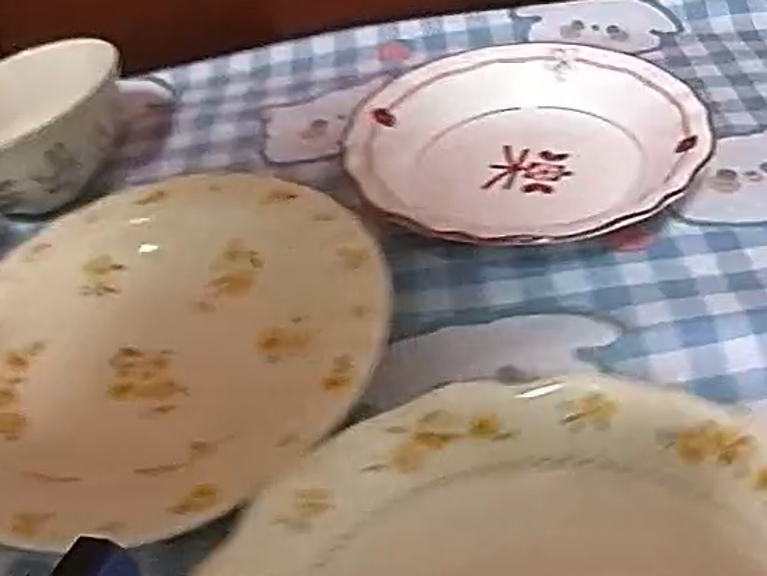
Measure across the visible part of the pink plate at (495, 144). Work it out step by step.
Actual span ≈ 17.3 cm
Edge pixels: (345, 144), (711, 144)
Apparent span = 711 − 345 = 366 px
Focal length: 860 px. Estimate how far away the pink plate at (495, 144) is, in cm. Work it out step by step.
Depth = focal length × actual span / apparent span = 860 × 17.3 / 366 = 40.7 cm
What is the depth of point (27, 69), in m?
0.455
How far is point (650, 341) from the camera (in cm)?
33.9
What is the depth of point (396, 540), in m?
0.265
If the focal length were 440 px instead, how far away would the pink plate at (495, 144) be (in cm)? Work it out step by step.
Depth = focal length × actual span / apparent span = 440 × 17.3 / 366 = 20.8 cm
